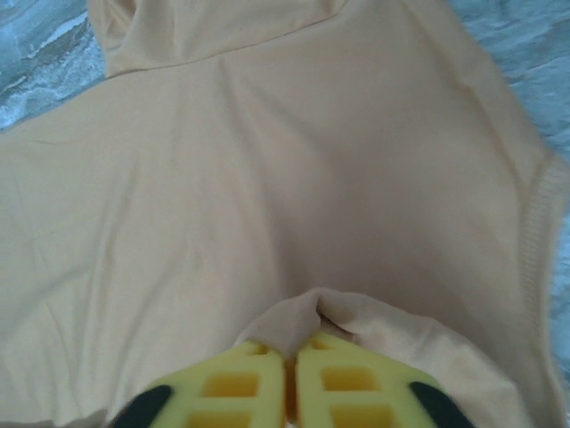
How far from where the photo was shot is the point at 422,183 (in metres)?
0.169

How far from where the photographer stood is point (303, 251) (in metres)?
0.191

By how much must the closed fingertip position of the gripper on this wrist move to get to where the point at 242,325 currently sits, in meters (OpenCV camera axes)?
(-0.027, 0.031, 0.113)

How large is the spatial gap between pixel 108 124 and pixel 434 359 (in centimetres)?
23.5

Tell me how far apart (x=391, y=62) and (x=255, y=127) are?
0.257 feet

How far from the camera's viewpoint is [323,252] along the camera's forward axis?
18.8cm

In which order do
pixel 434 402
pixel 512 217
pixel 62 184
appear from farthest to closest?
pixel 62 184, pixel 512 217, pixel 434 402

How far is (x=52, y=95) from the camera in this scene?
0.246 metres

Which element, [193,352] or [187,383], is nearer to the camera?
[187,383]

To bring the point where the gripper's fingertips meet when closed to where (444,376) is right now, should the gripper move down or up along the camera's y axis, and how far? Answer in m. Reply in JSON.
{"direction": "down", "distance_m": 0.037}

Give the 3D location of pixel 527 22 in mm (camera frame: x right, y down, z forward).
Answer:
(106, -84, 151)

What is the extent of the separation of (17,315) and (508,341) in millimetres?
337

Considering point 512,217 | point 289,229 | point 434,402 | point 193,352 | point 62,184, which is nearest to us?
point 434,402

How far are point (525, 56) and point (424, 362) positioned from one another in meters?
0.141

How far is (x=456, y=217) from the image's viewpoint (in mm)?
165

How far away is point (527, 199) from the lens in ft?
0.508

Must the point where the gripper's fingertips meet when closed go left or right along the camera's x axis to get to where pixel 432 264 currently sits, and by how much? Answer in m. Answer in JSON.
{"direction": "right", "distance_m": 0.071}

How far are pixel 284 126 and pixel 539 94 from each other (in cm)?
11.9

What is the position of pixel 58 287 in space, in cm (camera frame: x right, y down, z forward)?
(-16.9, 5.4, 25.6)

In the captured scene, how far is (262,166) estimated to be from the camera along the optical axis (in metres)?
0.196

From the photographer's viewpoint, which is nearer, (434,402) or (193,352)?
(434,402)

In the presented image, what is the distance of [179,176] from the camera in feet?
0.704

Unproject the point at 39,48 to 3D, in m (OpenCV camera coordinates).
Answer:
(-0.177, -0.119, 0.247)

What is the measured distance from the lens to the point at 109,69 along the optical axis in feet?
0.746

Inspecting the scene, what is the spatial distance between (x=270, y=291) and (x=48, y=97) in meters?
0.212

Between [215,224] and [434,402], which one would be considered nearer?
[434,402]

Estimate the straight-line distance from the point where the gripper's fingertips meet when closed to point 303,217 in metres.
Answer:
0.103
